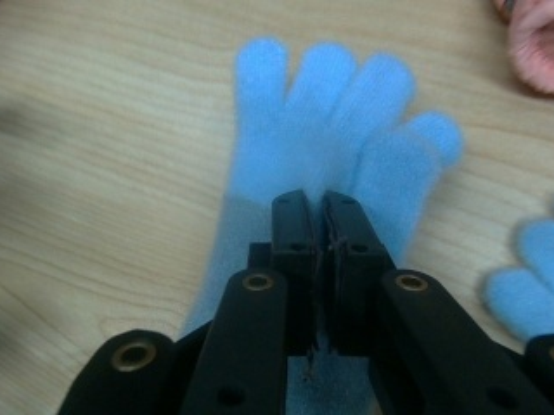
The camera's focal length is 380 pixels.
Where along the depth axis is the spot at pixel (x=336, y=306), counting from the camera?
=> 0.078 meters
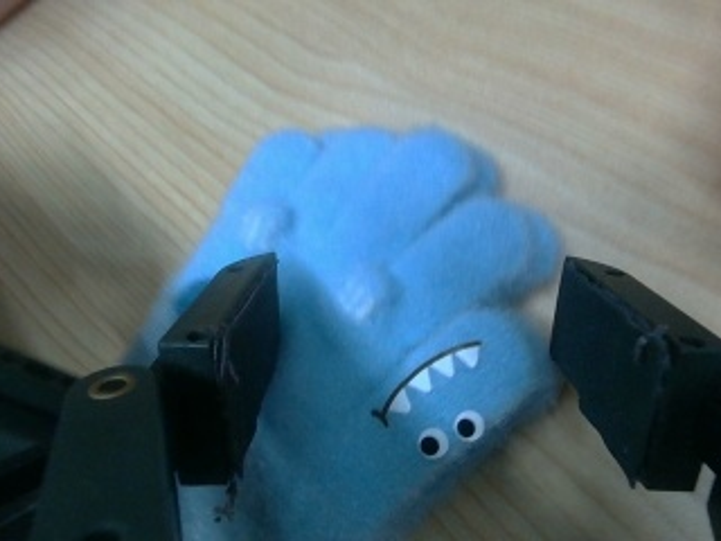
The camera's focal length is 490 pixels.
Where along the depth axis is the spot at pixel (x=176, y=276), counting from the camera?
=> 0.140 meters
